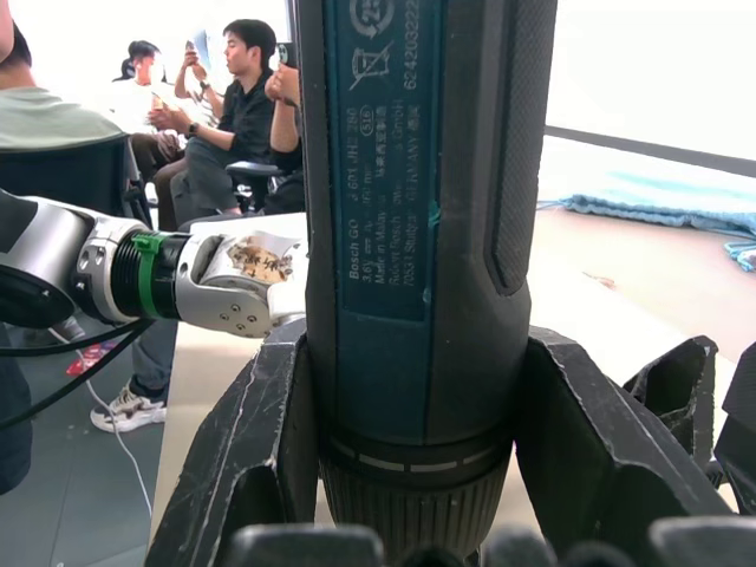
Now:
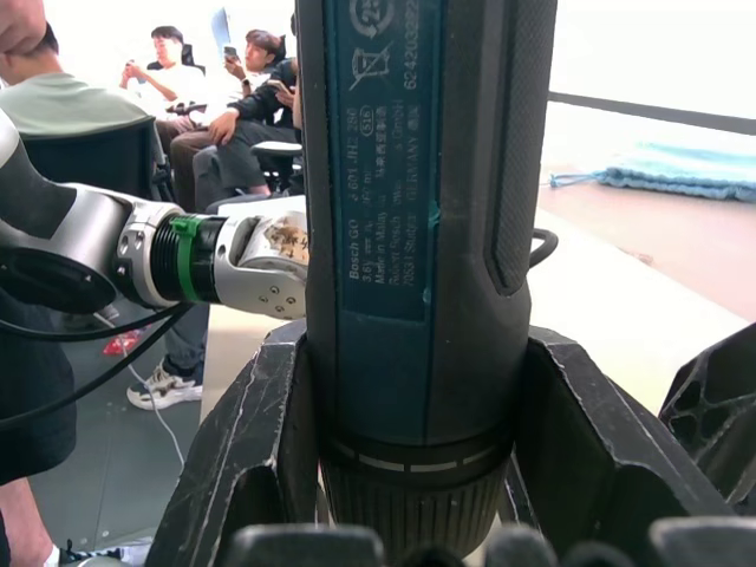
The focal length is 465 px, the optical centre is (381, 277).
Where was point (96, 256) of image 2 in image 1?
[55, 271]
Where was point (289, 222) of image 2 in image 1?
[253, 242]
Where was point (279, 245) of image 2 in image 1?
[241, 264]
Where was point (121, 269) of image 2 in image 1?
[80, 285]
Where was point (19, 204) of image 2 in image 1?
out of view
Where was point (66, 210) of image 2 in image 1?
[26, 224]
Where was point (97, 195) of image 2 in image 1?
[59, 209]
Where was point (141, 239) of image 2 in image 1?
[102, 254]
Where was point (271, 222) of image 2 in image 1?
[234, 241]
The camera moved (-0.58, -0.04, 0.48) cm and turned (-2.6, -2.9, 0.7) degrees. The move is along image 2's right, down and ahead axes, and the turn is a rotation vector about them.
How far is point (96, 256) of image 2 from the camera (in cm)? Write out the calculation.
Same point in image 1: (55, 271)
Lens distortion: small
Without the rotation = (55, 271) rotated by (2.6, 2.9, -0.7) degrees = (88, 254)
Disparity in x = 88 − 96 = -8 px, too small to triangulate
Estimated depth ≈ 27.0 cm
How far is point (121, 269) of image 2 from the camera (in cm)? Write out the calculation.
Same point in image 1: (80, 285)
Lens distortion: small
Without the rotation = (80, 285) rotated by (2.6, 2.9, -0.7) degrees = (112, 267)
Disparity in x = 112 − 121 = -9 px, too small to triangulate
Estimated depth ≈ 27.1 cm
